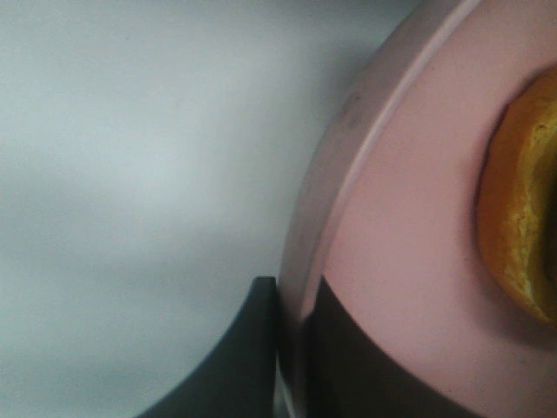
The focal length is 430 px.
less depth (the point at column 499, row 236 vs the point at column 201, row 118): point at column 499, row 236
the point at column 25, row 254 range from camera (inches): 6.8
larger camera distance the point at column 441, row 125 or the point at column 34, row 212: point at column 34, row 212
depth of the point at column 356, row 163 (inches): 3.3
